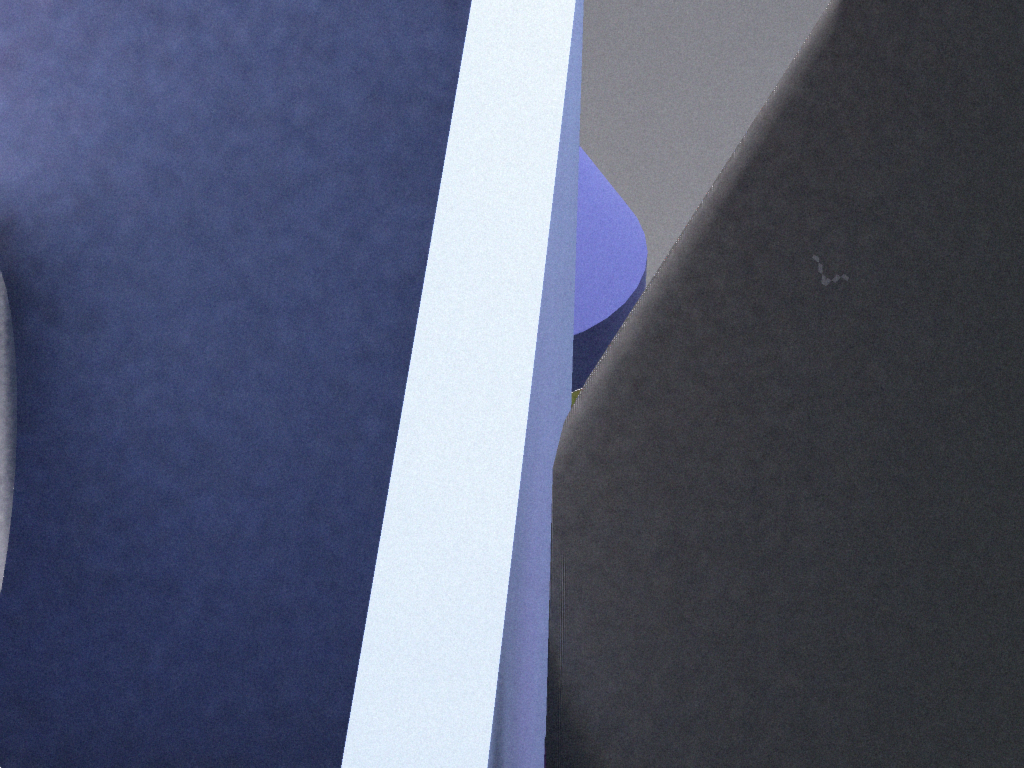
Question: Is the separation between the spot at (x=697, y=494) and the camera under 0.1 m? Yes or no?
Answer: No.

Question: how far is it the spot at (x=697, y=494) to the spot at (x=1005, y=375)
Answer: ~0.029 m

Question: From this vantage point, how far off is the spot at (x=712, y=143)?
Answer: 2.221 m from the camera.

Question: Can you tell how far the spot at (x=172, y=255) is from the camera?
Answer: I'd say 0.391 m.

